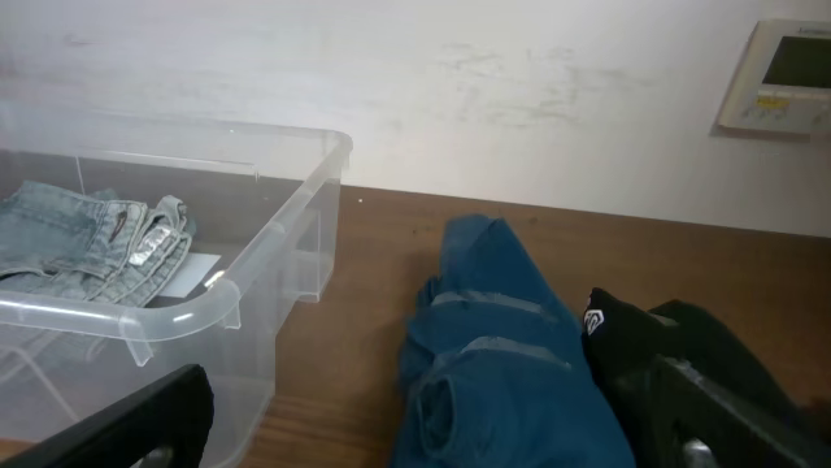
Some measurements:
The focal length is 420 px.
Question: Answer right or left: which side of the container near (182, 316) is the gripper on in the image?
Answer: Right

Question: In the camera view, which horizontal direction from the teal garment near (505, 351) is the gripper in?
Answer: Left

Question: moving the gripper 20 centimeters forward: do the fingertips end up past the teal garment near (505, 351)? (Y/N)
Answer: Y

